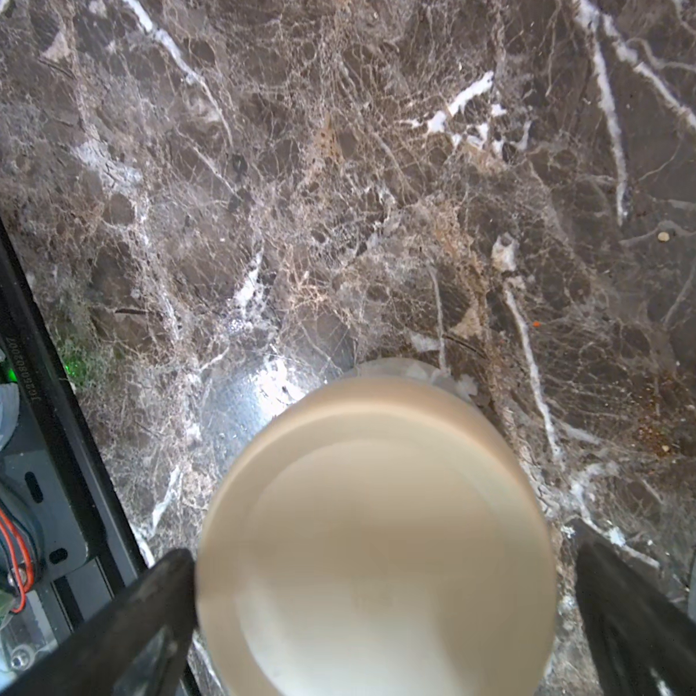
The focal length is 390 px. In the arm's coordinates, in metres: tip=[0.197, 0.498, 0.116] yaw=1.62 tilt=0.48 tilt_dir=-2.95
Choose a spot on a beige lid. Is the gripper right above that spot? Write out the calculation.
Beige lid: at (374, 581)
Going straight down, the gripper lands at: (388, 568)
Gap right in the image ≈ -0.003 m
Gap up in the image ≈ 0.003 m
Image right, in the arm's axes = (cos(yaw), sin(yaw)) = (cos(1.62), sin(1.62)) = (-0.049, 0.999)
Image up, in the arm's axes = (-sin(yaw), cos(yaw)) = (-0.999, -0.049)
Move = gap right · image right + gap up · image up = -0.003 · (-0.049, 0.999) + 0.003 · (-0.999, -0.049) = (-0.003, -0.003) m
New position = tip + move = (0.197, 0.498) + (-0.003, -0.003) = (0.194, 0.495) m
Length of the move = √((-0.003)² + (-0.003)²) = 0.004 m
Lined up (within 0.02 m)? 0.004 < 0.02, so yes
